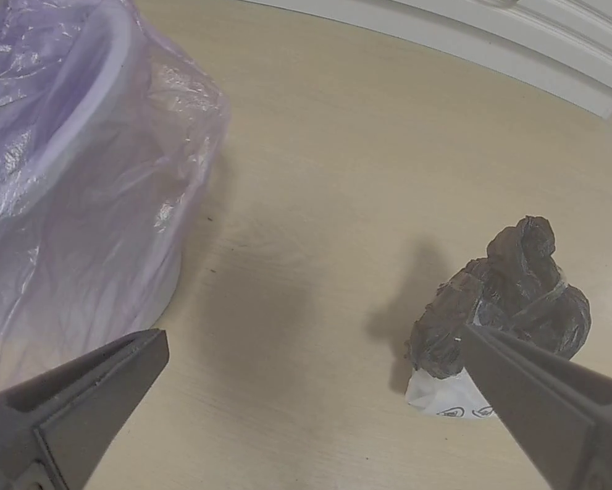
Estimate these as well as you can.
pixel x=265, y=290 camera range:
0.329 metres
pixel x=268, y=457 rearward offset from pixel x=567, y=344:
0.101 metres
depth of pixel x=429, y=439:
0.278 metres
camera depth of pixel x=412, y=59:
0.534 metres
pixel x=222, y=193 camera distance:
0.371 metres
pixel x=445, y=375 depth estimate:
0.237 metres
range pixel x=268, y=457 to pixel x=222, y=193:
0.278 metres
